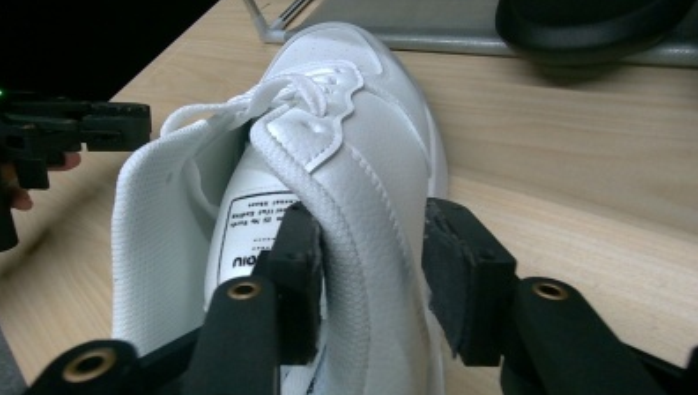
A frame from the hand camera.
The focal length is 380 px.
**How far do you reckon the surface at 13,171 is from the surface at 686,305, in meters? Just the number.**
0.38

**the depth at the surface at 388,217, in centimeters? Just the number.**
10

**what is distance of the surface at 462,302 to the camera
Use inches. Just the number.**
3

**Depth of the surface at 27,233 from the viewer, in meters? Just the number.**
0.33

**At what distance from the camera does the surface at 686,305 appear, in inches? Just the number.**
5

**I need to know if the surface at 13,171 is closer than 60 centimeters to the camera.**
Yes

